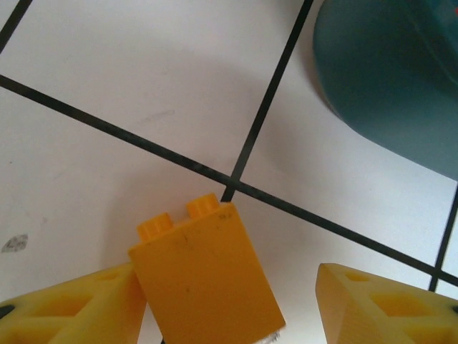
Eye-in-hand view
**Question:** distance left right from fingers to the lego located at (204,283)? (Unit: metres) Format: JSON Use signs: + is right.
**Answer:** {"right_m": -0.008}

